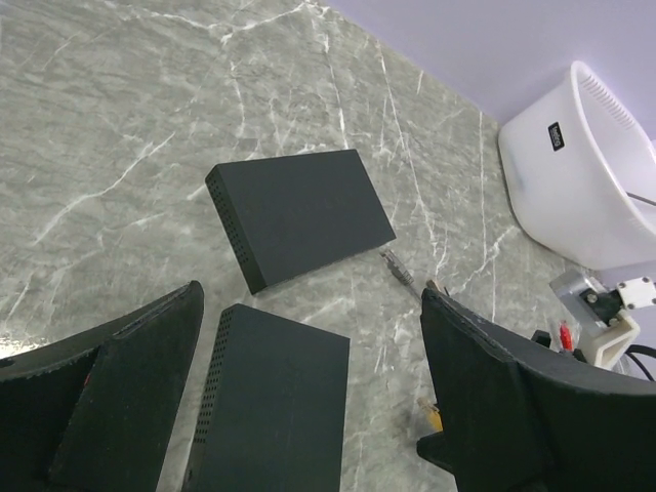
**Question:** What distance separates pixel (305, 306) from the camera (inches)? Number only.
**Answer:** 13.1

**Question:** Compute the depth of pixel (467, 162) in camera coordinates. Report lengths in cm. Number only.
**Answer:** 59.3

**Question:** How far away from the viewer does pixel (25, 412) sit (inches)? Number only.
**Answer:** 2.5

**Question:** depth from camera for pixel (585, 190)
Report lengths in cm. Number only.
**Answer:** 52.3

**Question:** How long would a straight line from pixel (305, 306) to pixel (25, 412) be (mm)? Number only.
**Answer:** 272

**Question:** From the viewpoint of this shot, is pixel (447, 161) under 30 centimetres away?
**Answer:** no

